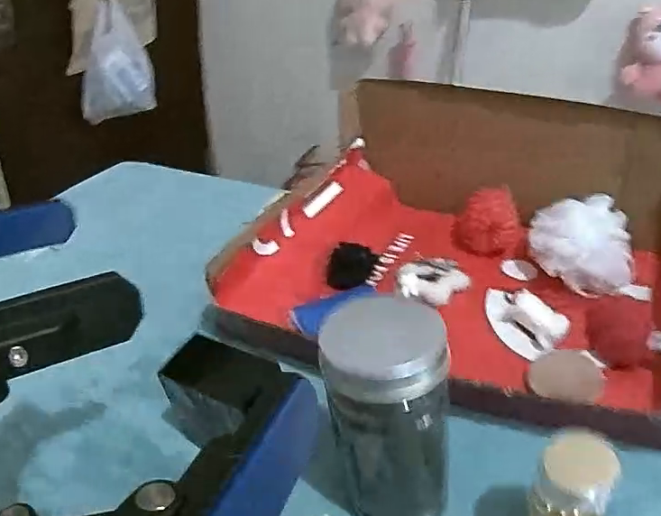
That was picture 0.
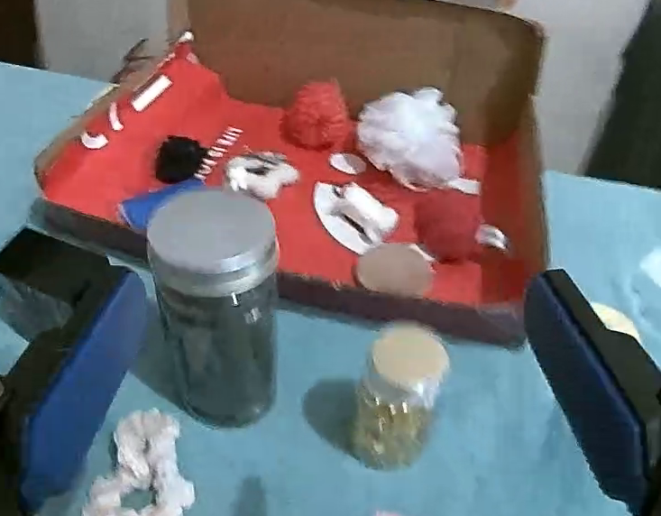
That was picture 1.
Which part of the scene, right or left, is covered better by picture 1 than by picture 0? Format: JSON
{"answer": "right"}
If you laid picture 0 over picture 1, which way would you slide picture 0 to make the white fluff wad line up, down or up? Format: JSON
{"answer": "up"}
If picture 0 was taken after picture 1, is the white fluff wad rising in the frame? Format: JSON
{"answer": "no"}
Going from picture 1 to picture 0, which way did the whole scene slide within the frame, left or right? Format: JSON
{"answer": "right"}
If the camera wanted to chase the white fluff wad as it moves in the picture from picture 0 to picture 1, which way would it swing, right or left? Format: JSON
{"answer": "left"}
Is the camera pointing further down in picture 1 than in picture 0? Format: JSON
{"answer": "yes"}
